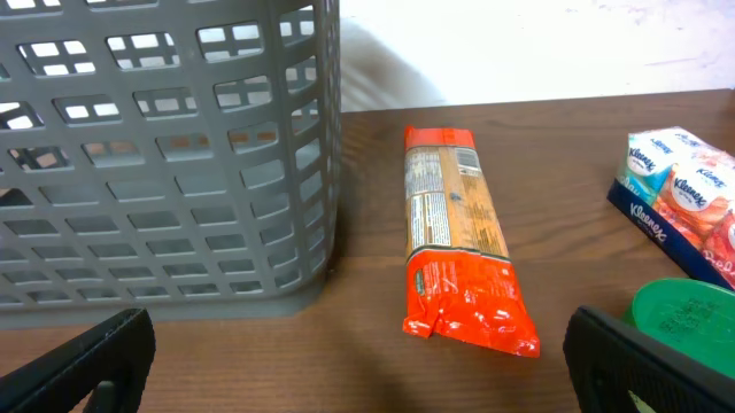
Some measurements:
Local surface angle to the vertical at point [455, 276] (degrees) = 86
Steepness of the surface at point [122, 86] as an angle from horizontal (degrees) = 85
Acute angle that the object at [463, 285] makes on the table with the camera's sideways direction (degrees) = 85
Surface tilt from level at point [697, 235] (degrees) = 89
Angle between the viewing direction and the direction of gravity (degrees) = 53
